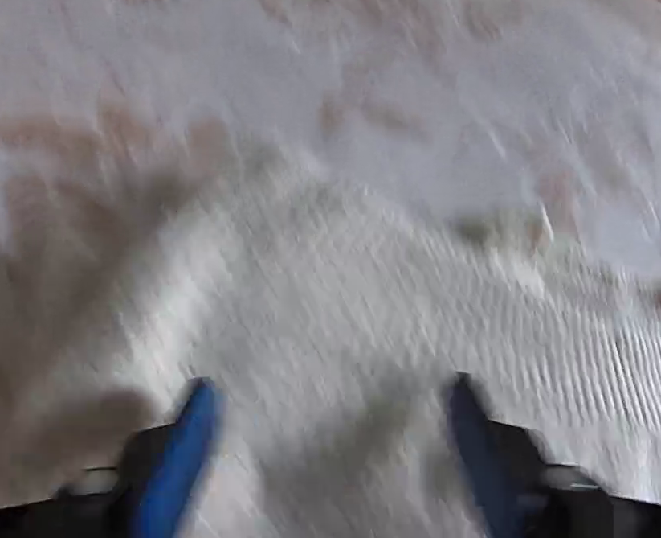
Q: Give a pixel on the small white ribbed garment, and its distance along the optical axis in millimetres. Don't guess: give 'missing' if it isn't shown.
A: <348, 312>, 189 mm
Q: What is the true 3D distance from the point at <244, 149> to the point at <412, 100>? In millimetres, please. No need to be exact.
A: 110 mm
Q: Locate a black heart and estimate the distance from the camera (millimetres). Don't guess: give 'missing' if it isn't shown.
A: missing
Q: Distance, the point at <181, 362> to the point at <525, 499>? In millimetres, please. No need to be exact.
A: 119 mm
